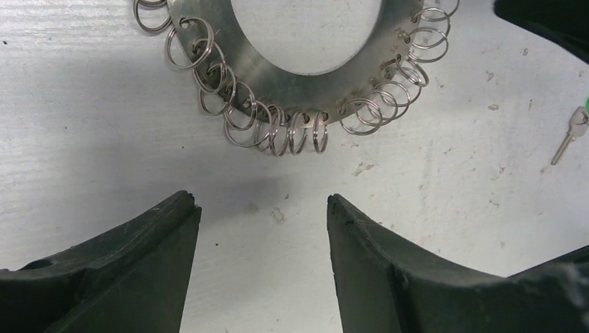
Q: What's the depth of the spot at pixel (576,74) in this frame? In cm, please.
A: Depth: 29.5 cm.
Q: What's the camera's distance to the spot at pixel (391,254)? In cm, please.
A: About 8.5 cm.
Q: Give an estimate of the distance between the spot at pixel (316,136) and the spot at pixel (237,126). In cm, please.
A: I'd say 4.0 cm.
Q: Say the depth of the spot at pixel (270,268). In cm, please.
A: 20.6 cm, roughly.
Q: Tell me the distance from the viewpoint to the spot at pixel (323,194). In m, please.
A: I'd estimate 0.209 m.
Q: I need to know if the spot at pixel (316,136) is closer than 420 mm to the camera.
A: yes
